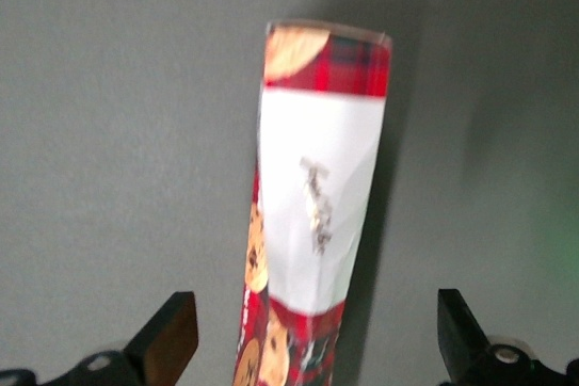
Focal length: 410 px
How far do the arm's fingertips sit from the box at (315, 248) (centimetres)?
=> The fingertips are 3.7 centimetres from the box at (315, 248).
